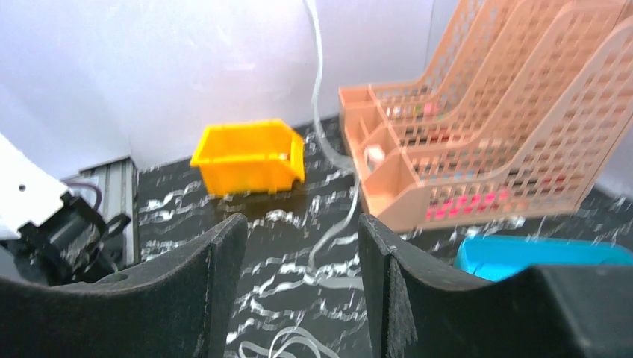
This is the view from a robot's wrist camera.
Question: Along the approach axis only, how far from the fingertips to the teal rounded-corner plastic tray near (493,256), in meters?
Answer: 0.103 m

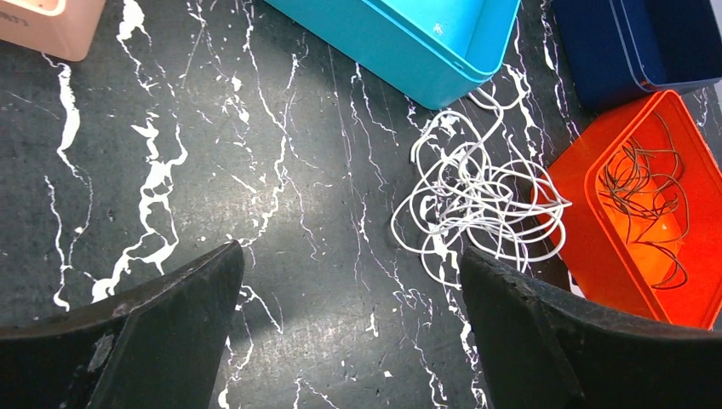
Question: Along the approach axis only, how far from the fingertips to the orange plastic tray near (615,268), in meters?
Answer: 0.072 m

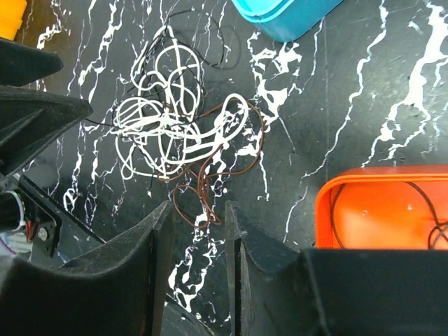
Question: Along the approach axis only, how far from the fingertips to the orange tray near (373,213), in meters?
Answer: 0.035 m

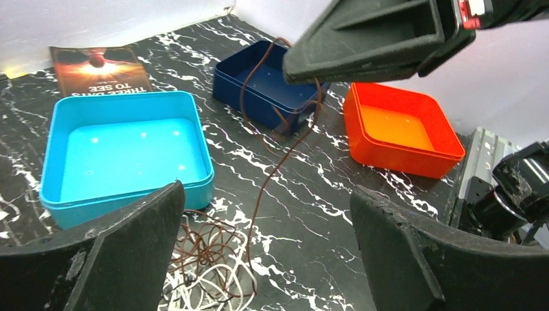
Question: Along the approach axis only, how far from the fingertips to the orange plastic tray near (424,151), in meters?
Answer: 0.221 m

